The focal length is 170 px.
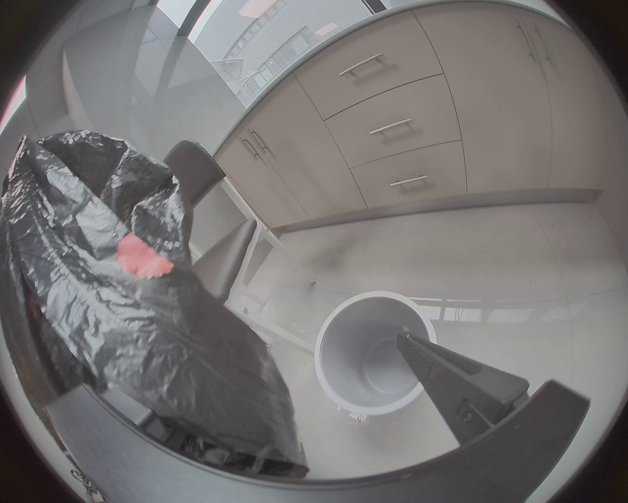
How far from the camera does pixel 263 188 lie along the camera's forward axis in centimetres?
97.9

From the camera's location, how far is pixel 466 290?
41.9cm

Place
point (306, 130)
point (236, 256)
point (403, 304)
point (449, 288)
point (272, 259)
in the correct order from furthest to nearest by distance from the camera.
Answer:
point (272, 259), point (306, 130), point (449, 288), point (236, 256), point (403, 304)

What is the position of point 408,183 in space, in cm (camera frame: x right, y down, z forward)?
(38.5, -28.0, 60.6)

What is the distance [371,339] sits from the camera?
45.1 centimetres

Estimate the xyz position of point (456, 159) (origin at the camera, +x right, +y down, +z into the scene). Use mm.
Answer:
(503, -326, 439)

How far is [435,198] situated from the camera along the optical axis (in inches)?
25.29

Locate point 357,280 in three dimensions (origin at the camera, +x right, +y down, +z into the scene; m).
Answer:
(0.183, 0.120, 0.702)

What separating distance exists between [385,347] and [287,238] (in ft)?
3.400

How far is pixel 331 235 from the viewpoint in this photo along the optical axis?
40.23 inches

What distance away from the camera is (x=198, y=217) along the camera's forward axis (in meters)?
0.900

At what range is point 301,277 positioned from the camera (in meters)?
0.914

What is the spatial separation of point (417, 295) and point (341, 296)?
299 millimetres

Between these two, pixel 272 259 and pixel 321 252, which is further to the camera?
pixel 272 259

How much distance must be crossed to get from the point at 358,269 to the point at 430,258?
0.998 feet

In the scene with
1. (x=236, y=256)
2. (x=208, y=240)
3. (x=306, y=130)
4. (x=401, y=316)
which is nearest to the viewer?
(x=401, y=316)

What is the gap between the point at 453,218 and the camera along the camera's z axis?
606 millimetres

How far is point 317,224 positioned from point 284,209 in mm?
248

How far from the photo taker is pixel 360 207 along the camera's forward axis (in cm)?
81.6

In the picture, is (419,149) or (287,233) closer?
(419,149)

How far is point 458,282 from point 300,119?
0.836 m

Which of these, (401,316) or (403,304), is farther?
(401,316)

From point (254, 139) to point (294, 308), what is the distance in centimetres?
85.1
